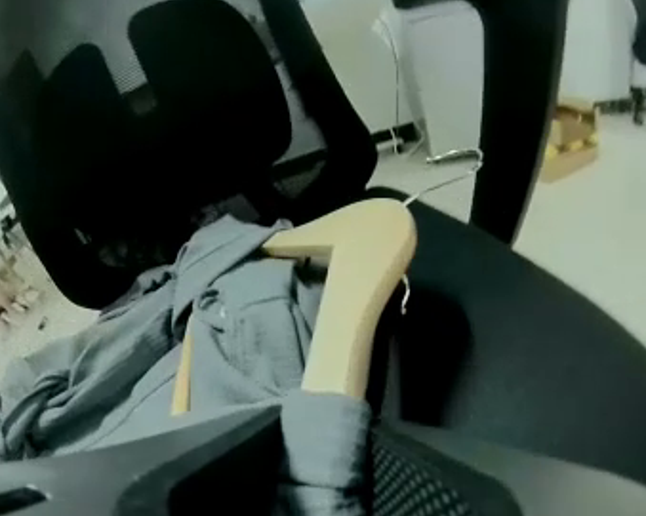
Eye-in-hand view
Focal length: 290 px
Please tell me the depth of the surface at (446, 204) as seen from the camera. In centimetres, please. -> approximately 112.6 centimetres
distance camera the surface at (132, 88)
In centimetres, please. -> approximately 27.4 centimetres
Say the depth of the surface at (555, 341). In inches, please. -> approximately 5.3 inches
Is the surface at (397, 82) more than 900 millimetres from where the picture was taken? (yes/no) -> yes
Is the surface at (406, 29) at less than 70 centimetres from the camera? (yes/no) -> no
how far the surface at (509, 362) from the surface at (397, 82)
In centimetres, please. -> approximately 191.2 centimetres
